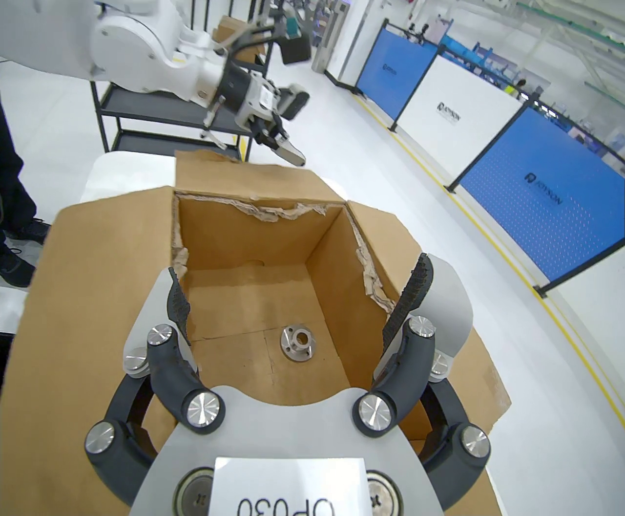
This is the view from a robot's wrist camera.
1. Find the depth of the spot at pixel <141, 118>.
3.6 ft.
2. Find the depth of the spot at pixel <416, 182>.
8.3 ft.
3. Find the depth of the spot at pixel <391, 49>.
11.5 ft.
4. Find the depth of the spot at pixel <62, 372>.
0.5 ft.
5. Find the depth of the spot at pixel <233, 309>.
1.2 ft.
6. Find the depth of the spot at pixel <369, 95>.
13.1 ft.
